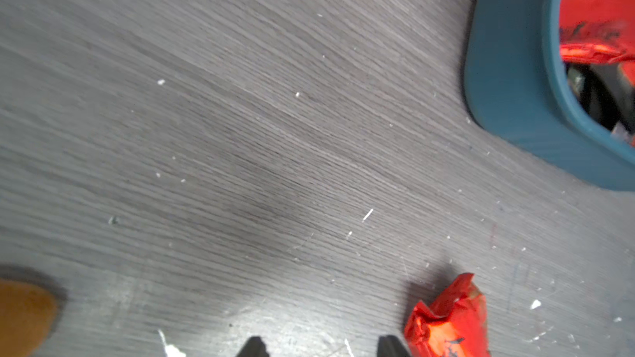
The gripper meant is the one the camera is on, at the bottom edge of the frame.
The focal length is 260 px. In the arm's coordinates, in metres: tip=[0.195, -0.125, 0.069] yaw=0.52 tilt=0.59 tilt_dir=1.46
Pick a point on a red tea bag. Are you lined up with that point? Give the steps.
Red tea bag: pixel (447, 327)
Going straight down, the gripper lands at: (278, 301)
Gap right in the picture: about 0.098 m
Gap up in the picture: about -0.019 m
Picture right, in the arm's axes = (cos(yaw), sin(yaw)) = (cos(0.52), sin(0.52)) = (0.868, 0.497)
Picture up, in the arm's axes = (-sin(yaw), cos(yaw)) = (-0.497, 0.868)
Move = gap right * picture right + gap up * picture up = 0.098 * (0.868, 0.497) + (-0.019) * (-0.497, 0.868) = (0.095, 0.032) m
Goal = tip + move = (0.195, -0.125) + (0.095, 0.032) = (0.290, -0.093) m
Length of the move = sqrt(0.095^2 + 0.032^2) = 0.100 m
Lined up (within 0.02 m)? 0.100 >= 0.02, so no
